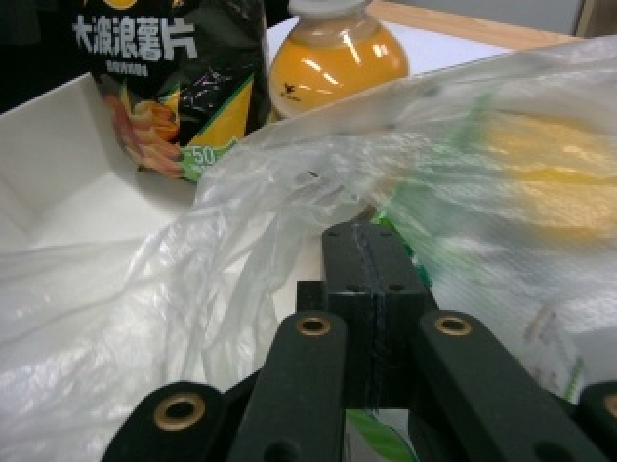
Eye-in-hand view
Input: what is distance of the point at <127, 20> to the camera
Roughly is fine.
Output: 25 centimeters
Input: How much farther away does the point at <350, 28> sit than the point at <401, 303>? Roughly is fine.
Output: 8 centimeters
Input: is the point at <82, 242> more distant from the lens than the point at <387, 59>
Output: yes
